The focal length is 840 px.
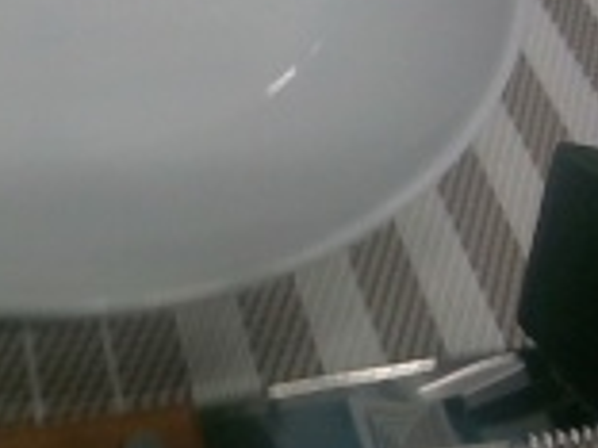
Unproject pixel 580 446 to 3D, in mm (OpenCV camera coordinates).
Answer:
(44, 36, 155)

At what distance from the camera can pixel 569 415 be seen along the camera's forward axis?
0.510 feet

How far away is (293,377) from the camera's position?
14.3cm

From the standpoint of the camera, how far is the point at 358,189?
14.8cm

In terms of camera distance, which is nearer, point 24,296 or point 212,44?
point 24,296

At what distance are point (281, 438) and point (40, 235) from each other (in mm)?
50

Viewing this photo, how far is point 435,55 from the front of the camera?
6.69 inches

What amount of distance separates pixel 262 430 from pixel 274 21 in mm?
85

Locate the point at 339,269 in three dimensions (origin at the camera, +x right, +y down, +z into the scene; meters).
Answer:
(0.006, 0.008, 0.156)

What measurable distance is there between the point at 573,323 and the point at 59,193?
0.08 metres

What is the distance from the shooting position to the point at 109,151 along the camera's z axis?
14.9 centimetres

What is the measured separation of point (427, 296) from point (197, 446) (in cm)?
5.4

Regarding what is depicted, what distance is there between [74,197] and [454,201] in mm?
73

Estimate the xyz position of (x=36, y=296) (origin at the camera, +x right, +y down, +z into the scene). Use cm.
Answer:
(-3.8, 1.1, 11.7)

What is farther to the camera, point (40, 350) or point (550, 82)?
point (550, 82)

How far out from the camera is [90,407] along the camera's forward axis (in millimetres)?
130

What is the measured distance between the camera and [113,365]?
0.440ft

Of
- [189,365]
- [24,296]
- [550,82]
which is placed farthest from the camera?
[550,82]

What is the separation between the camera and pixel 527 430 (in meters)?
0.15

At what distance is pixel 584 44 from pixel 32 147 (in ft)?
0.41

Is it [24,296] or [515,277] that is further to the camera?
[515,277]

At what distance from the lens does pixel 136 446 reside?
0.393 feet

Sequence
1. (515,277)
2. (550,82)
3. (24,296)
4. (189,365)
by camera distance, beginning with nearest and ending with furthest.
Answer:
(24,296)
(189,365)
(515,277)
(550,82)
